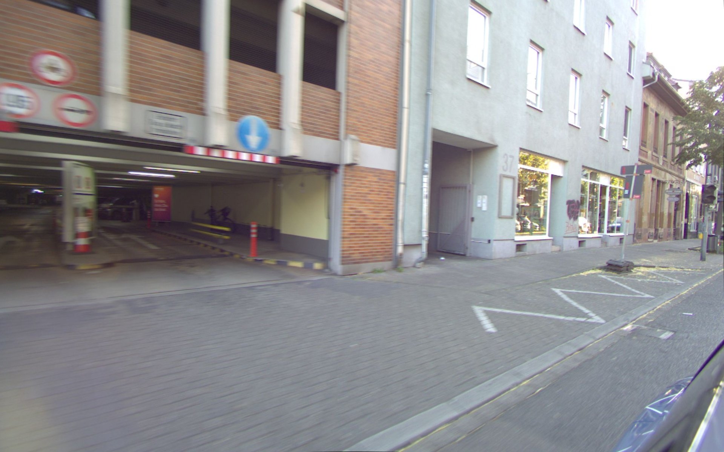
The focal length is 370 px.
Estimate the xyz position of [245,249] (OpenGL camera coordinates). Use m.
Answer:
(-2.84, -0.69, -9.52)

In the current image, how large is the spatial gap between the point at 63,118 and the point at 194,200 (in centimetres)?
1381

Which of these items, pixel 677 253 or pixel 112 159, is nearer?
pixel 112 159

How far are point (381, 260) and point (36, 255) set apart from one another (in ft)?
25.4

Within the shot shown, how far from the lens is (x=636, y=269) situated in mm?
10660

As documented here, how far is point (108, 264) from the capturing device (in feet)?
23.2

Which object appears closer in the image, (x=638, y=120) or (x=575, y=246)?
(x=575, y=246)

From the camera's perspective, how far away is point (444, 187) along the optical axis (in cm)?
1213

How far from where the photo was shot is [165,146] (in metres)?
5.63

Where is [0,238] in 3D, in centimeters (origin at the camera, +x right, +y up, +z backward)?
(-1086, -50, -1141)

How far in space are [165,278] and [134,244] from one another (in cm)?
583

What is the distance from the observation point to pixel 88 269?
6.81m

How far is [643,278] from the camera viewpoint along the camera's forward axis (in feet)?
31.0

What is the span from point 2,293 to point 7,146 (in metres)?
3.80

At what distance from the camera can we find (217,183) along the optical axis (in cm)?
1694

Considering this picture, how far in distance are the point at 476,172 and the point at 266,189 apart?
7010mm

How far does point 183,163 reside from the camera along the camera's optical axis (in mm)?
9231

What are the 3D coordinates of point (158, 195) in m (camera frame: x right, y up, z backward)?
(-10.02, 1.26, -18.84)

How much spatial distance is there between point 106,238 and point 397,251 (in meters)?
10.1

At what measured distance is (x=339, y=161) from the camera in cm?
737

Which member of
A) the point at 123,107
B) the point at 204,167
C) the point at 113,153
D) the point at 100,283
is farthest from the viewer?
the point at 204,167

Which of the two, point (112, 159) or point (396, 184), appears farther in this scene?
point (112, 159)

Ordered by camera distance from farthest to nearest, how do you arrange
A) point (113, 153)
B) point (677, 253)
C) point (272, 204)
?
point (677, 253) → point (272, 204) → point (113, 153)
